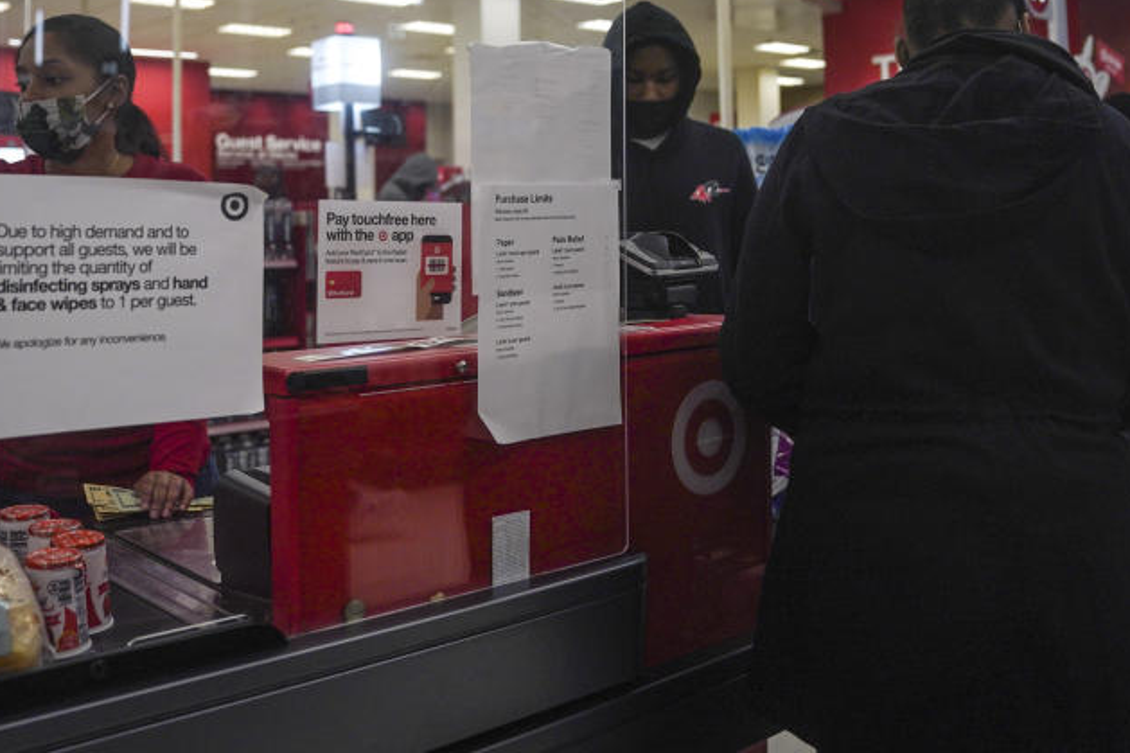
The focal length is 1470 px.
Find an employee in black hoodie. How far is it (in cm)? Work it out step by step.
Position in the image: (674, 142)
Endpoints: (631, 9), (721, 308)
Size in pixels = √((721 − 631)² + (308 − 9)²) = 312 px
Actual size ≈ 67.2 cm
Depth = focal length × actual size / size in pixels = 1470 × 67.2 / 312 = 316.6 cm
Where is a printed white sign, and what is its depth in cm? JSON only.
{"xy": [105, 302], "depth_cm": 141.9}
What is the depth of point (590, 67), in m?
1.844
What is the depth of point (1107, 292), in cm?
176.0
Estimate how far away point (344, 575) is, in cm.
154.5
